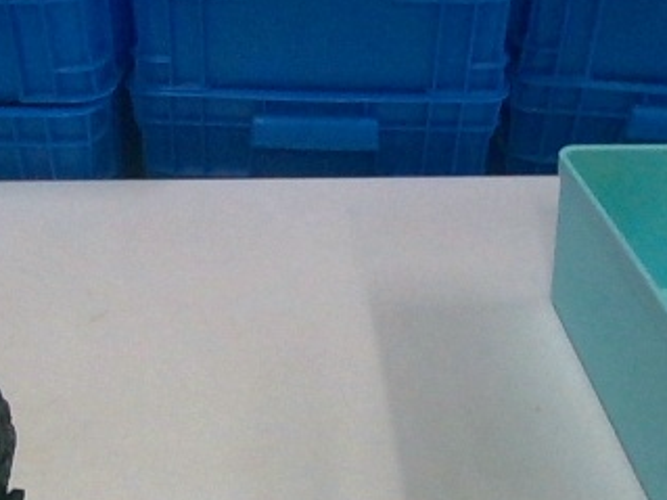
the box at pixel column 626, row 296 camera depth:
40.7 cm
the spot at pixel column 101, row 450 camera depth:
42.0 cm
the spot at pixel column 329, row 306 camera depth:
52.4 cm
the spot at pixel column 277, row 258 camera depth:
56.7 cm
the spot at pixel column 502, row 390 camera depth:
46.5 cm
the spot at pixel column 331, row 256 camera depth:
57.2 cm
